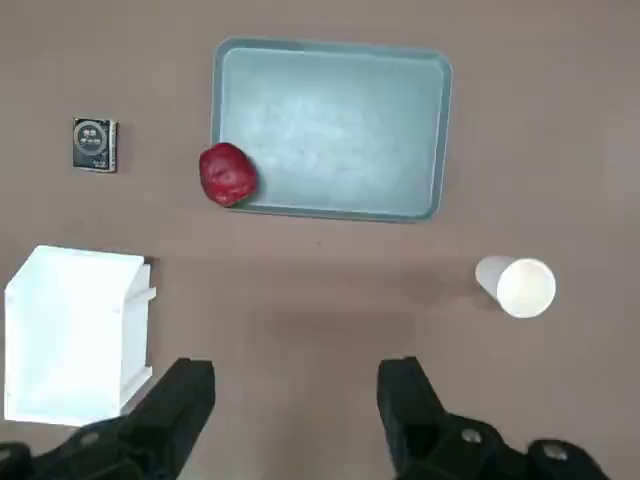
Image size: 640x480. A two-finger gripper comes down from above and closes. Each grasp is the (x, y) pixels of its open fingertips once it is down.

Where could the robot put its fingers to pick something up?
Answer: [[69, 141], [128, 149]]

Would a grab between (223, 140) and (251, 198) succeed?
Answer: Yes

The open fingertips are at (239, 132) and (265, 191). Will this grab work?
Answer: No

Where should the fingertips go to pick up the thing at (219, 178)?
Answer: [[199, 184], [257, 162]]

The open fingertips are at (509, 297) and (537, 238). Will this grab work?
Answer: No

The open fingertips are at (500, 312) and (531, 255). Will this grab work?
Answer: Yes

